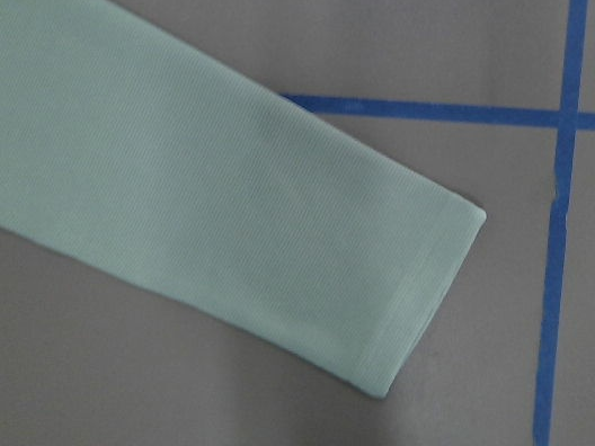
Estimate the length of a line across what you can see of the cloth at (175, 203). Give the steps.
Real span ≈ 14.1 cm
Endpoints: (132, 283), (245, 78)
Span in the image = √((245 − 132)² + (283 − 78)²) = 234 px
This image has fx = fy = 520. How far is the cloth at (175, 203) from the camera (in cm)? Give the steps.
Depth = focal length × real span ÷ span in the image = 520 × 14.1 ÷ 234 = 31.3 cm
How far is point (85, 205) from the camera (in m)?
0.314
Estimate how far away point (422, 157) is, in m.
0.301
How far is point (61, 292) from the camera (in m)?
0.318
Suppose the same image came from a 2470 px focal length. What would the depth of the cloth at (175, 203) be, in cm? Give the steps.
Depth = focal length × real span ÷ span in the image = 2470 × 14.1 ÷ 234 = 148.8 cm
